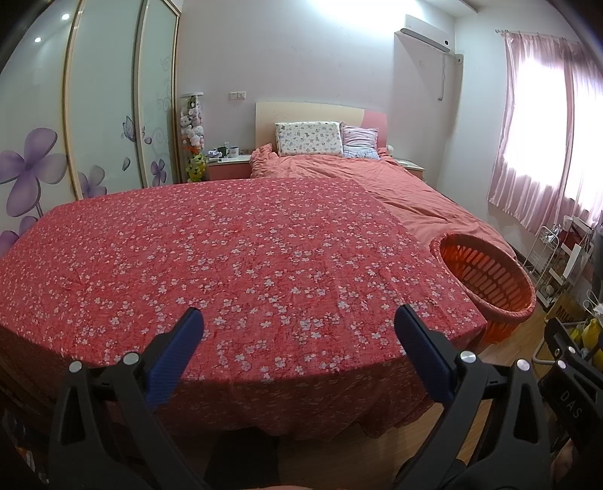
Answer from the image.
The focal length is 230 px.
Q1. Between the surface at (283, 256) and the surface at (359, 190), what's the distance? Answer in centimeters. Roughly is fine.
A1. Around 37 cm.

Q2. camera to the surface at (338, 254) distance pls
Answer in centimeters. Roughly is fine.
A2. Depth: 34 cm.

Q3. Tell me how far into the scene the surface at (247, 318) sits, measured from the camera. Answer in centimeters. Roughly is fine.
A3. Its depth is about 23 cm.

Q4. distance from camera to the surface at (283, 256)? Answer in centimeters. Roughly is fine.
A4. 33 cm or so.

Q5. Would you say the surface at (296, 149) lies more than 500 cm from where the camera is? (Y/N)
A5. N

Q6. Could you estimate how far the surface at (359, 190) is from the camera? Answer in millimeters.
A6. It's roughly 608 mm from the lens.

